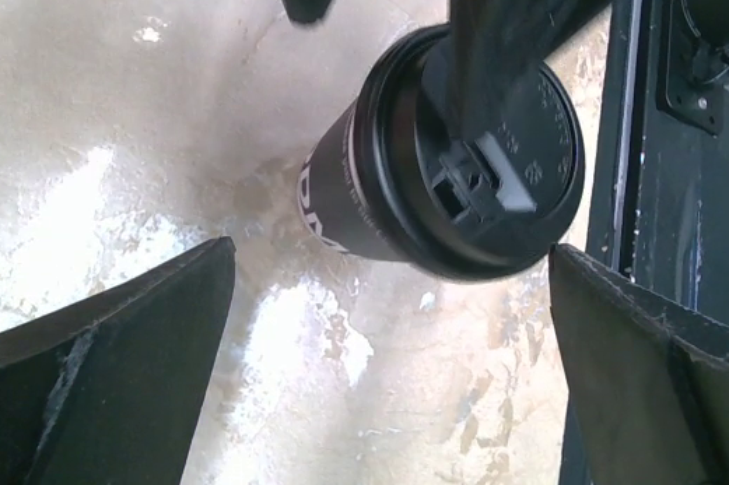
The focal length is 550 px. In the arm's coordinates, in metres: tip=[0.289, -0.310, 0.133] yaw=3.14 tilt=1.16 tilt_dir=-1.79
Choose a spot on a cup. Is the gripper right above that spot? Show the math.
Cup: at (381, 190)
Spot straight below the gripper: (281, 279)
Error right in the image ~ 0.000 m
Error up in the image ~ 0.019 m
Image right, in the arm's axes = (cos(yaw), sin(yaw)) = (cos(3.14), sin(3.14)) = (-1.000, 0.002)
Image up, in the arm's axes = (-sin(yaw), cos(yaw)) = (-0.002, -1.000)
Move = error right * image right + error up * image up = 0.000 * (-1.000, 0.002) + 0.019 * (-0.002, -1.000) = (0.000, -0.019) m
New position = tip + move = (0.289, -0.310) + (0.000, -0.019) = (0.289, -0.329) m
Distance to move = sqrt(0.000**2 + (-0.019)**2) = 0.019 m
Lined up (within 0.02 m)? 0.019 < 0.02, so yes
